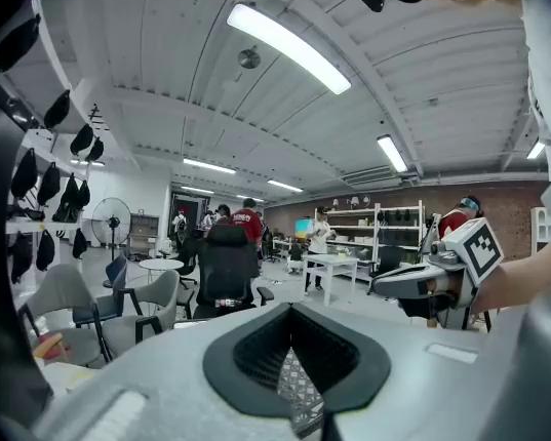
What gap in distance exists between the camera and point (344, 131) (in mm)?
2301

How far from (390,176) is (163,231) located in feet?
21.621

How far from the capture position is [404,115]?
1.510m

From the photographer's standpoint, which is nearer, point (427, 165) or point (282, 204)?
point (427, 165)

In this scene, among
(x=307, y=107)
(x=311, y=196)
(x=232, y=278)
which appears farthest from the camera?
(x=311, y=196)

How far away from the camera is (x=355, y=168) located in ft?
11.666

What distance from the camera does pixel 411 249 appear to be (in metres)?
2.527

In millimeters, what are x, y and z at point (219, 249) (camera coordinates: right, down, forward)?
(-495, 252, 1306)

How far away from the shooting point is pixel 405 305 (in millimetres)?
176

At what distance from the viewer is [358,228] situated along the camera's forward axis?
3.686m

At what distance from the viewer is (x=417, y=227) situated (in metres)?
2.438

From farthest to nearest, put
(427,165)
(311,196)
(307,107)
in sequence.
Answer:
1. (311,196)
2. (427,165)
3. (307,107)

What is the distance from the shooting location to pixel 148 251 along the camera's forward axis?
378.4 centimetres

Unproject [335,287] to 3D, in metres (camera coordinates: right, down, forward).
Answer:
(1.286, 1.475, 3.038)

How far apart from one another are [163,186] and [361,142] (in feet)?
17.720

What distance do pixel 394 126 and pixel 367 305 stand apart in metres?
2.904

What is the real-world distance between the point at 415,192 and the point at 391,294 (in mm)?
4330

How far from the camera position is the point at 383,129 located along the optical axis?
1973 mm

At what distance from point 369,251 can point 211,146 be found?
14.547 ft

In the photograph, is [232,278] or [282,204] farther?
[282,204]

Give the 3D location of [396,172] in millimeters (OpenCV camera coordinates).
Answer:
(2816, -1163, 2933)

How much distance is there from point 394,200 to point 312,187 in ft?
8.372

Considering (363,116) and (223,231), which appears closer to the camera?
(223,231)
